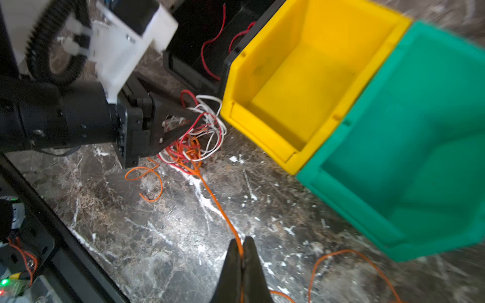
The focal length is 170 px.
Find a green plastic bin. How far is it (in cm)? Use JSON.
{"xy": [396, 171], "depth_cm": 20.5}
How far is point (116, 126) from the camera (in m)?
0.164
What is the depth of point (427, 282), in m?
0.181
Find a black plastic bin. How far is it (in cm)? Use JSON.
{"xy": [197, 15], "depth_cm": 24.0}
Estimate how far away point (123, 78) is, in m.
0.146
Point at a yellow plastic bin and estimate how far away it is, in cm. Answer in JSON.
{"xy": [302, 72], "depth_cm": 25.1}
